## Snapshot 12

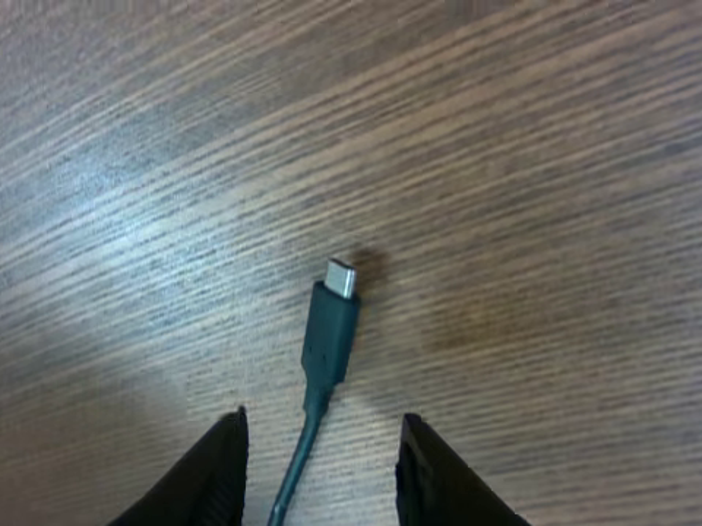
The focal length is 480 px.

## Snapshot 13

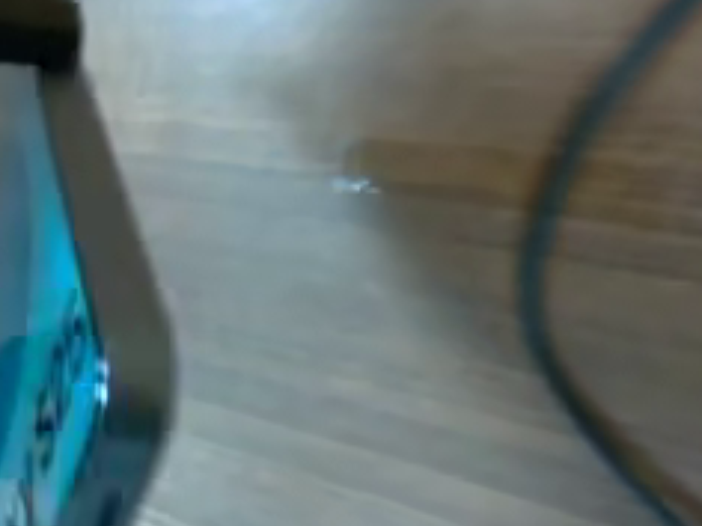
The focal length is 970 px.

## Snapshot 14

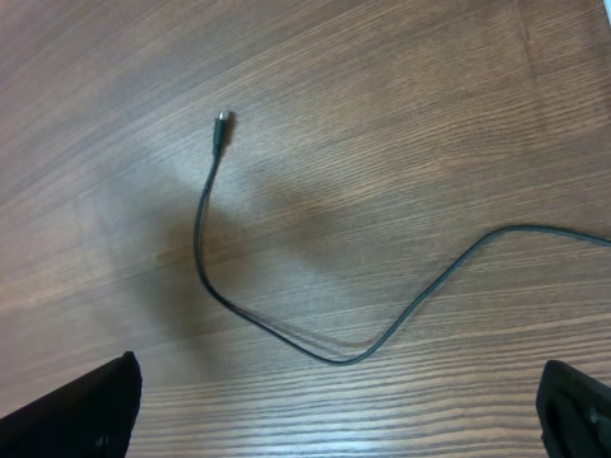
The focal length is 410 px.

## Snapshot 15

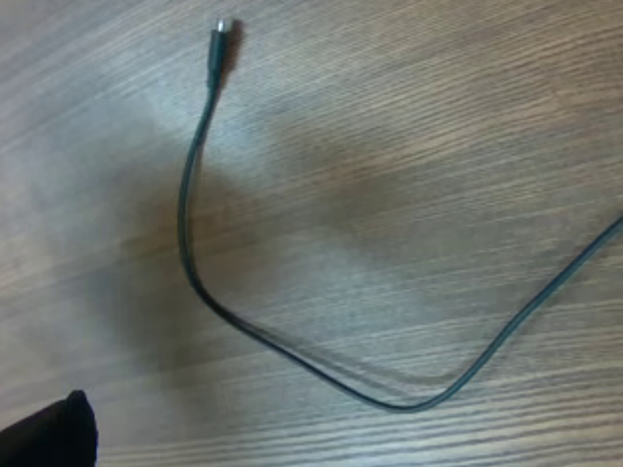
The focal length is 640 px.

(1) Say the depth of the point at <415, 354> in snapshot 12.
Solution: About 11.7 centimeters from the camera.
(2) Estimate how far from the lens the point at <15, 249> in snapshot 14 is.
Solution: The depth is 54.6 centimeters.
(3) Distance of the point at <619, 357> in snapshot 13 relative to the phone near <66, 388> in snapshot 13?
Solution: Just about 18.9 centimeters.
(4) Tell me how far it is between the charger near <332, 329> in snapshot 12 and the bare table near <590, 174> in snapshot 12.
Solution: Roughly 6.6 centimeters.
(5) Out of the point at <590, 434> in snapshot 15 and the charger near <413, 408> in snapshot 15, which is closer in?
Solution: The point at <590, 434> in snapshot 15, by the look of it.
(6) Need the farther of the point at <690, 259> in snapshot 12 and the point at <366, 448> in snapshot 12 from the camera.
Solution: Farther: the point at <366, 448> in snapshot 12
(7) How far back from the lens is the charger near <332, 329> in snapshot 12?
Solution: 11.3 centimeters from the camera.
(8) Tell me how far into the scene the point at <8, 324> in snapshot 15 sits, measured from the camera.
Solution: Looks like 51.0 centimeters.
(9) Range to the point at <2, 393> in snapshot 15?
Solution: Approximately 52.0 centimeters.
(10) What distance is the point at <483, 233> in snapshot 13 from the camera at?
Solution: Looks like 26.4 centimeters.
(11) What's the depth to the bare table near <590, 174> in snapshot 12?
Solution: Its depth is about 10.3 centimeters.
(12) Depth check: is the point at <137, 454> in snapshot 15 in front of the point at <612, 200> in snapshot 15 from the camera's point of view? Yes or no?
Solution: No
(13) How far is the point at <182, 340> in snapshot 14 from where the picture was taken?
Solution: Approximately 42.5 centimeters.
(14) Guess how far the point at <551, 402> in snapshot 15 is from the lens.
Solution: Approximately 30.6 centimeters.
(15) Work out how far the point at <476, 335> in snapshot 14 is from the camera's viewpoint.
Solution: About 29.3 centimeters from the camera.
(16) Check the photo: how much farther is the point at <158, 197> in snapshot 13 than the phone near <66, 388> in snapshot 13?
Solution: My estimate is 22.4 centimeters.
